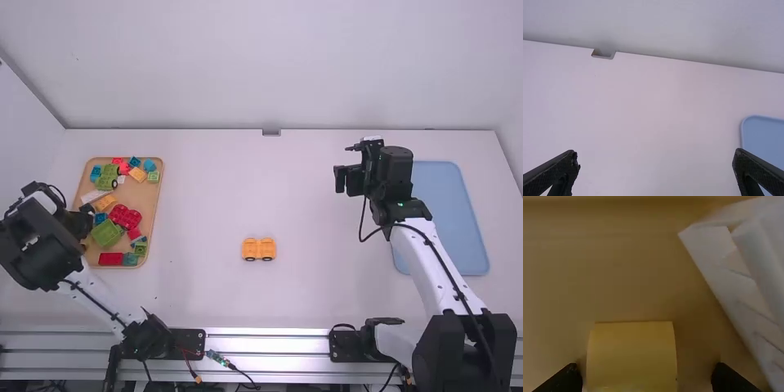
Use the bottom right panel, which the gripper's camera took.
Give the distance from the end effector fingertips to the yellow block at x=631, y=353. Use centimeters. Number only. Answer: 2.2
